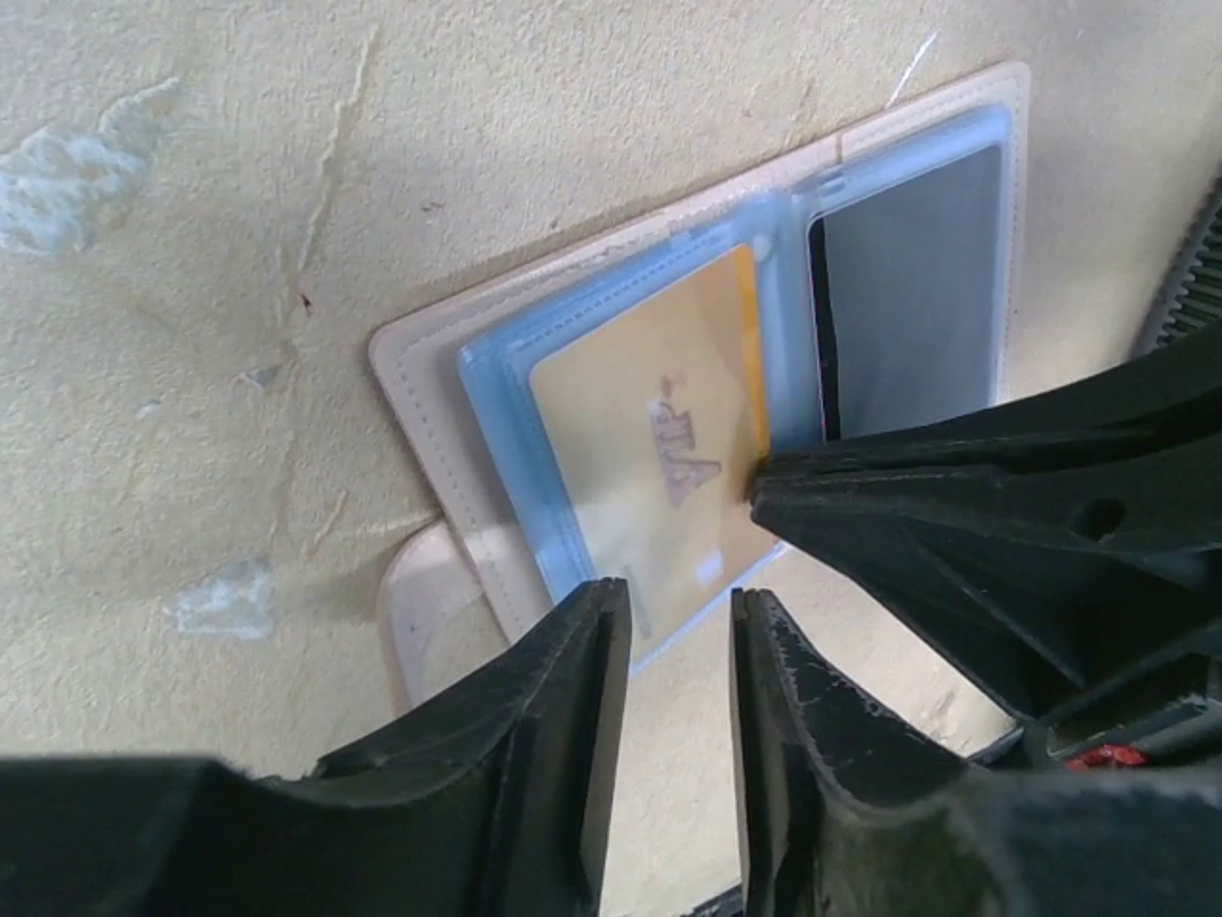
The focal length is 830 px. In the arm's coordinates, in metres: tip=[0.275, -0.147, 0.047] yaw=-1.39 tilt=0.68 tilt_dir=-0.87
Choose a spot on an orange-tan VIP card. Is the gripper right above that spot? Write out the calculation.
Orange-tan VIP card: pixel (650, 390)
Spot straight below the gripper: (577, 500)
Gap right in the image ≈ 0.018 m
Gap up in the image ≈ 0.021 m
Image right, in the arm's axes = (cos(yaw), sin(yaw)) = (cos(-1.39), sin(-1.39)) = (0.180, -0.984)
Image up, in the arm's axes = (-sin(yaw), cos(yaw)) = (0.984, 0.180)
Move = gap right · image right + gap up · image up = 0.018 · (0.180, -0.984) + 0.021 · (0.984, 0.180) = (0.024, -0.014) m
New position = tip + move = (0.275, -0.147) + (0.024, -0.014) = (0.299, -0.161) m
Length of the move = √(0.024² + (-0.014)²) = 0.028 m
Lined up (within 0.02 m)? 0.028 ≥ 0.02, so no
